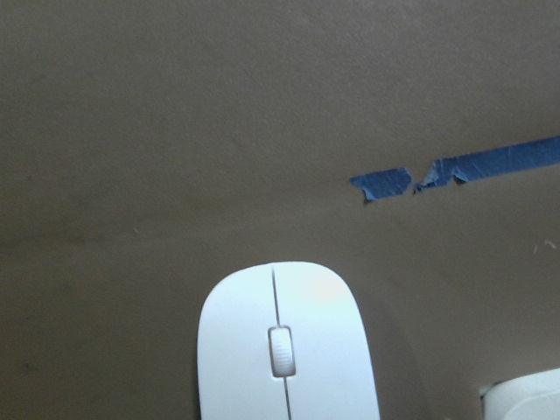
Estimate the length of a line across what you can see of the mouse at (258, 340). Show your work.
True size ~ 5.5 cm
Edge pixels: (197, 340), (367, 340)
Size in pixels = 367 - 197 = 170 px
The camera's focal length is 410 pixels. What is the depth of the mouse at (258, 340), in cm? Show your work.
Depth = focal length * true size / size in pixels = 410 * 5.5 / 170 = 13.3 cm
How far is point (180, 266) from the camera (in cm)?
15.1
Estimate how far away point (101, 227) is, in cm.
15.1
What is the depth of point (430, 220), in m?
0.149
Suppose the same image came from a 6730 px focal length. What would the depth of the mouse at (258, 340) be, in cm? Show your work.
Depth = focal length * true size / size in pixels = 6730 * 5.5 / 170 = 217.7 cm
